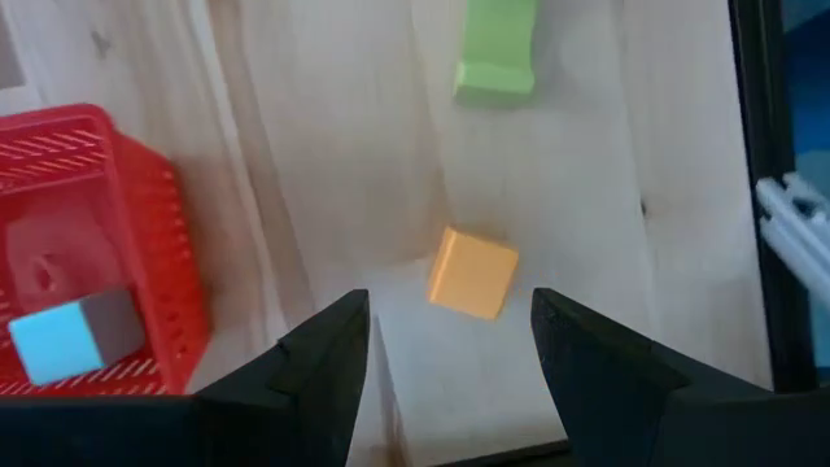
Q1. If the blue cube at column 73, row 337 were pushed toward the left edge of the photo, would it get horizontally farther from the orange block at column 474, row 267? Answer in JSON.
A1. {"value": "yes"}

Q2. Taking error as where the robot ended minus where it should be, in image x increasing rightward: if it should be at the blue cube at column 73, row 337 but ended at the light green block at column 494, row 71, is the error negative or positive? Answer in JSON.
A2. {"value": "positive"}

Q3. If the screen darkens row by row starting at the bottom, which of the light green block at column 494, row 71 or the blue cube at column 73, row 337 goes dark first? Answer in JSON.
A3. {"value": "the blue cube"}

